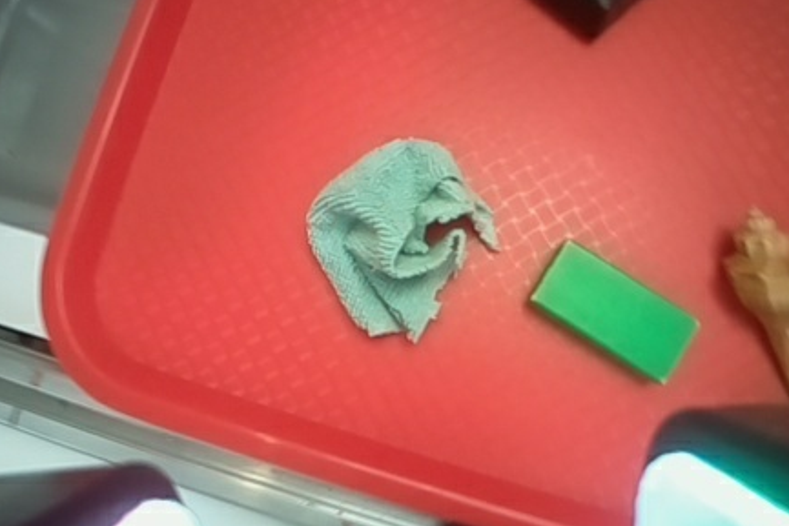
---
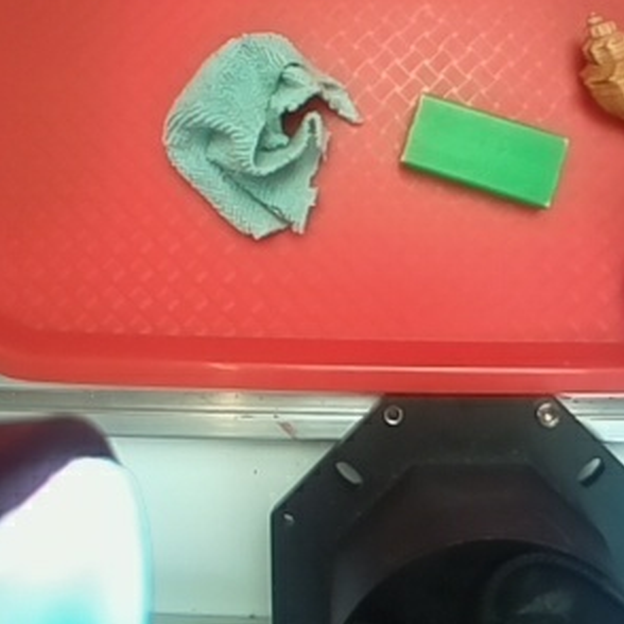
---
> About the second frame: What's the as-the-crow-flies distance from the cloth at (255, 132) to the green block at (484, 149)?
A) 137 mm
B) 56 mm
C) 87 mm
C) 87 mm
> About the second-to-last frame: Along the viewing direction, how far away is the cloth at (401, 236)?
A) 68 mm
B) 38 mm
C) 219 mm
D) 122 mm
C) 219 mm
